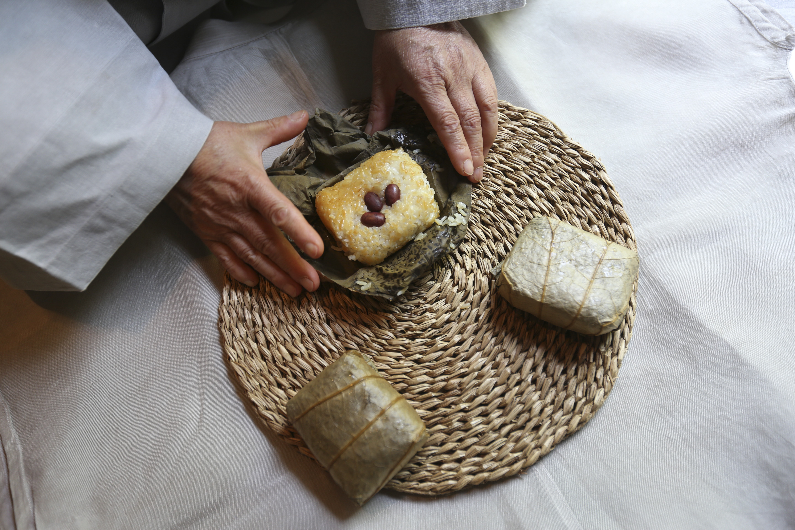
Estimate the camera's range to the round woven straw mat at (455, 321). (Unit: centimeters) I'd estimate 44.1 centimeters.
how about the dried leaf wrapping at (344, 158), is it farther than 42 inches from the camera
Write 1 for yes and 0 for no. 0
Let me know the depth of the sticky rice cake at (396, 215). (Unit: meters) I'd say 0.424 meters.
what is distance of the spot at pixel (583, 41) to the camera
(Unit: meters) 0.584 meters from the camera.
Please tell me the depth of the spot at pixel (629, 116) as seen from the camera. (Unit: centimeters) Depth: 54.7 centimeters.
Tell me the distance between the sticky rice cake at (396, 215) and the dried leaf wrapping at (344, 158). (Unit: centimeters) Approximately 8.2 centimeters.
